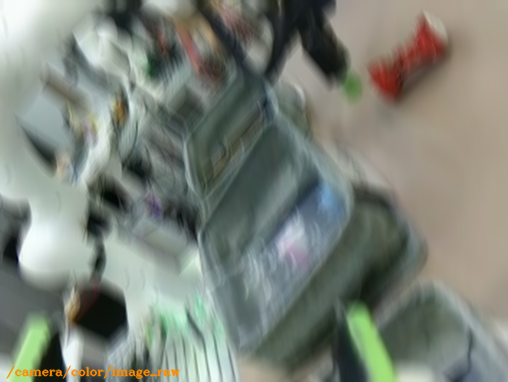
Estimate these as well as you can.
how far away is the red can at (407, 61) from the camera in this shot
around 68.3 cm
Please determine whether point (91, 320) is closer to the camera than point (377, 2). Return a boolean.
false
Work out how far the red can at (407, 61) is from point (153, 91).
around 176.7 cm
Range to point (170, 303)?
around 108.1 cm
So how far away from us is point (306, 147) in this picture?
around 59.4 cm
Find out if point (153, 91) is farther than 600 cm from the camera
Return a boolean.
false
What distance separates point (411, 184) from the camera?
around 60.0 cm
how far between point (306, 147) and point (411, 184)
around 13.4 cm
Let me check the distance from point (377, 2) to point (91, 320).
around 188.7 cm
